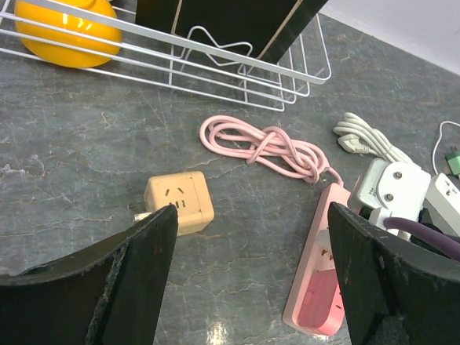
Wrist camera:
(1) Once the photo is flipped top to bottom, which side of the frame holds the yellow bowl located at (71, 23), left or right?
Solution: left
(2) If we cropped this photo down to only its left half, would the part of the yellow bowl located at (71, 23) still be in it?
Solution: yes
